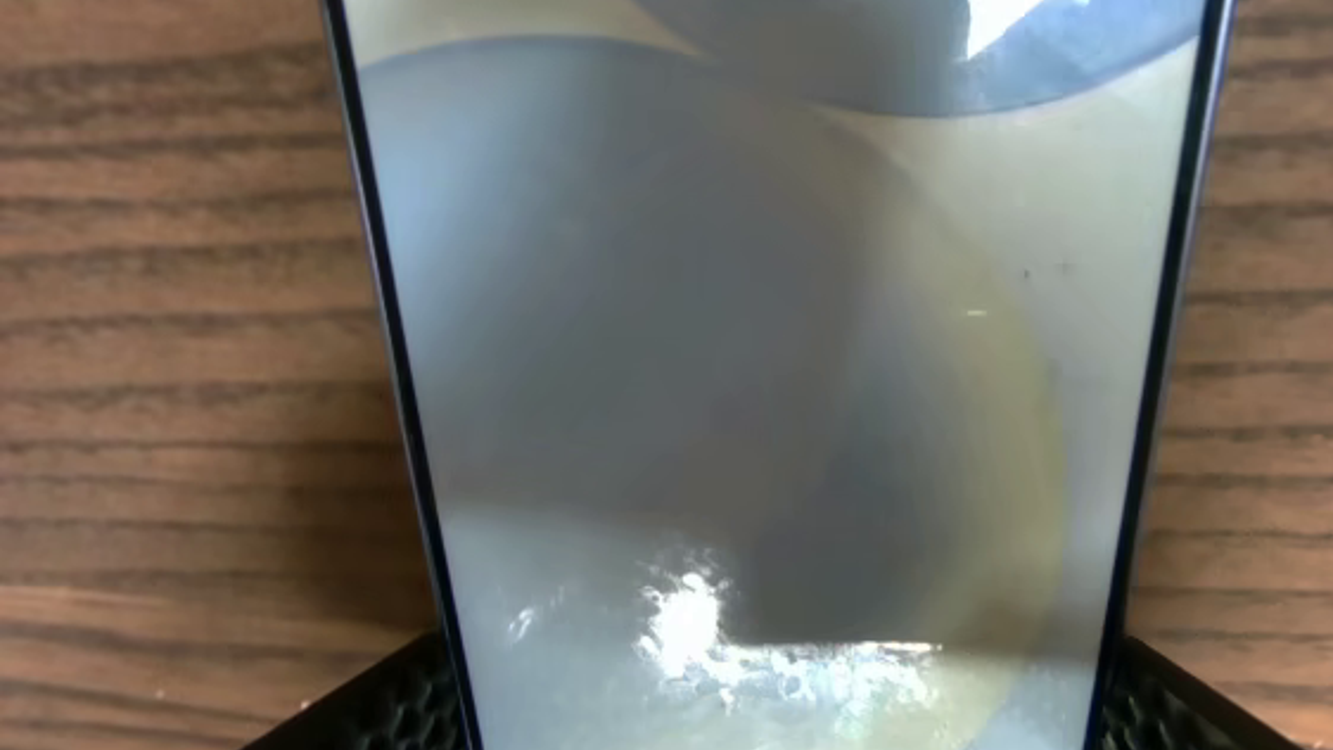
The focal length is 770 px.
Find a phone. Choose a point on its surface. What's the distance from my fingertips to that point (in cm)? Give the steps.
Where the fingertips would meet: at (753, 680), depth ≈ 9.5 cm
Phone: at (776, 212), depth ≈ 7.2 cm
Ahead = object depth - fingertip depth = 7.2 - 9.5 = -2.3 cm
Right of the fingertips ≈ 0.2 cm
Down from the fingertips ≈ -5.2 cm
Straight-line distance = √(ahead² + right² + down²) = √((-2.3)² + 0.2² + (-5.2)²) = 5.7 cm
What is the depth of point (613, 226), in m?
0.073
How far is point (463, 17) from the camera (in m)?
0.069
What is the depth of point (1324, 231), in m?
0.077
